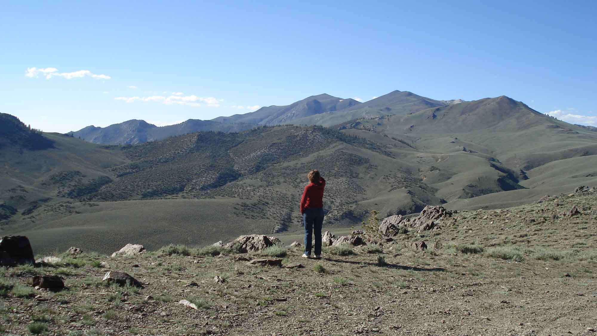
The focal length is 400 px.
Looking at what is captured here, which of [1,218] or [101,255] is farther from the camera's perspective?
[1,218]

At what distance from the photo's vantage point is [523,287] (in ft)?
28.2

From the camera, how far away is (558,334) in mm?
5715

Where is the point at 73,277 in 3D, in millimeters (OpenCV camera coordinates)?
(-4115, 1999, 7379)

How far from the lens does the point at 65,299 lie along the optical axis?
589 cm

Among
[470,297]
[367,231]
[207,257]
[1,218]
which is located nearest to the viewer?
[470,297]

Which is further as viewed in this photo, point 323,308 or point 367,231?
point 367,231

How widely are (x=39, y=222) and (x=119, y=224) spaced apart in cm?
1527

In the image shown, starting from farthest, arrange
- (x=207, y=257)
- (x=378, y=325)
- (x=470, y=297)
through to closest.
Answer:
(x=207, y=257), (x=470, y=297), (x=378, y=325)

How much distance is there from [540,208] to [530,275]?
12.0m

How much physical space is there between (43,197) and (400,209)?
6790cm

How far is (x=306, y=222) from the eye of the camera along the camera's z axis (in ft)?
33.3

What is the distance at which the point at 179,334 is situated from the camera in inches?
205

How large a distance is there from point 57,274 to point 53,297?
169 centimetres

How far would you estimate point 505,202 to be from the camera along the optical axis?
61781 millimetres

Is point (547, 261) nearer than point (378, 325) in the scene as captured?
No

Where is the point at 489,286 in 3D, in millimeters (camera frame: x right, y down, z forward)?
(4039, 2517, 8547)

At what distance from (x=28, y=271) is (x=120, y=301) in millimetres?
2303

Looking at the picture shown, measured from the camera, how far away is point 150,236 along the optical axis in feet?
173

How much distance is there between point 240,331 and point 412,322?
8.69 feet

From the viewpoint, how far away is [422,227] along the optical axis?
64.4 feet

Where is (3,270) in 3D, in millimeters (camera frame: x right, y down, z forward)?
(-4972, 1730, 6797)

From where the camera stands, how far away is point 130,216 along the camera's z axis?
2306 inches
